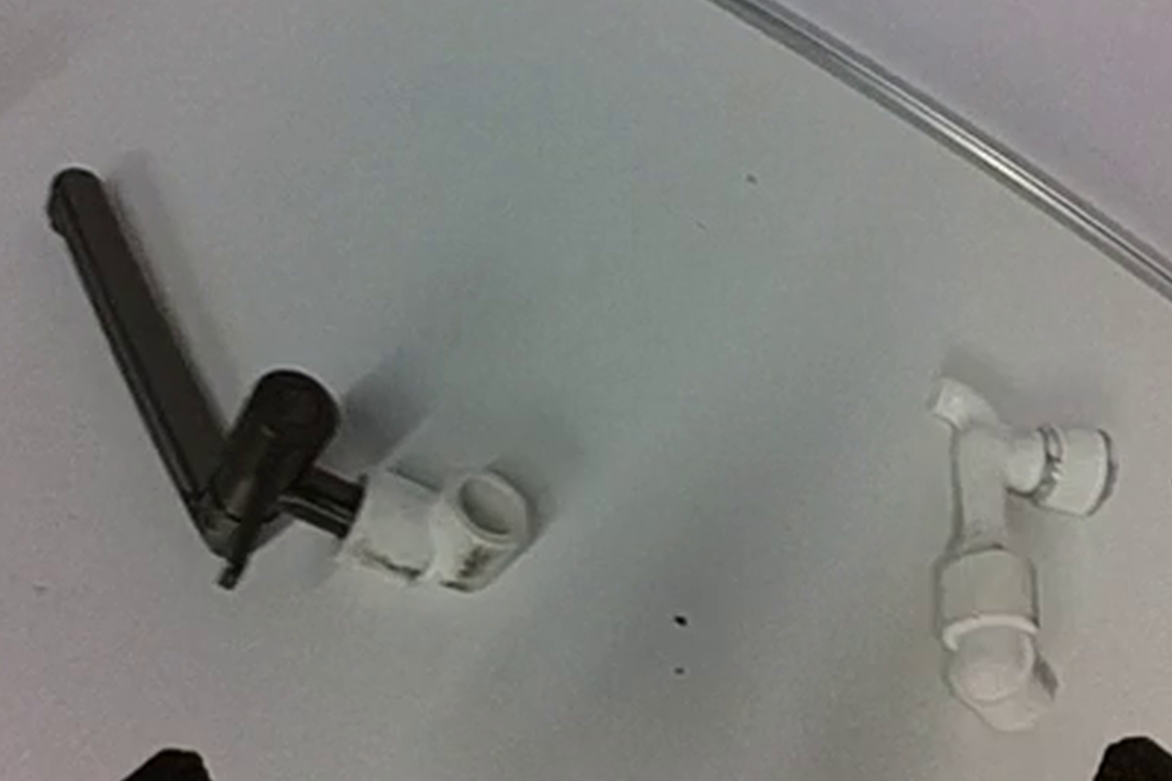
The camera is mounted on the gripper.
### What distance separates the small white fitting at column 453, row 535 from the camera, in cm? Just the number.
33.4

### I'd like the real length of the small white fitting at column 453, row 535, please. Give it in cm. Just the number.
6.3

